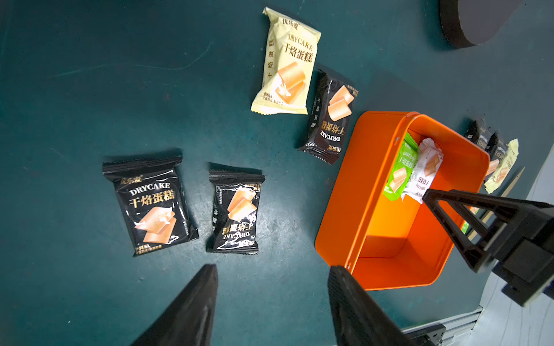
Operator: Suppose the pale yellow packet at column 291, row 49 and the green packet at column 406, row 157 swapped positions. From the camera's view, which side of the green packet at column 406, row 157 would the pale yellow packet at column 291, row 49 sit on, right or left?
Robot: Right
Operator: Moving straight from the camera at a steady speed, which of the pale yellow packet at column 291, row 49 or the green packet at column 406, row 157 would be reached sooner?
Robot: The pale yellow packet
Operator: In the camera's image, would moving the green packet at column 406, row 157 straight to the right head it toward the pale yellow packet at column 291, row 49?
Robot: No
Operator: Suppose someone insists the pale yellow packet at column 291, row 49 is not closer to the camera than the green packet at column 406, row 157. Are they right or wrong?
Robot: Wrong
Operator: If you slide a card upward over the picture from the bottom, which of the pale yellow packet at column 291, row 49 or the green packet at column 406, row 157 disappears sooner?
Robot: The green packet
